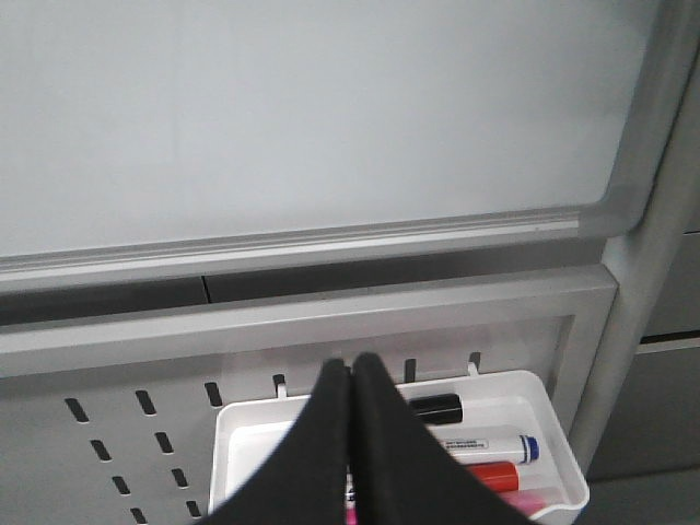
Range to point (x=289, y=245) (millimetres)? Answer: 253 millimetres
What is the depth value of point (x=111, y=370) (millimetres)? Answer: 300 millimetres
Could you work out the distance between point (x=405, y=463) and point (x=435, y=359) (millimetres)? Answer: 260 millimetres
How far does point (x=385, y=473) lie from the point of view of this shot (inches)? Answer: 2.8 inches
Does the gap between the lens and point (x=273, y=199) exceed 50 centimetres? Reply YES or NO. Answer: NO
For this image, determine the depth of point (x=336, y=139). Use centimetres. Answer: 22.4 centimetres
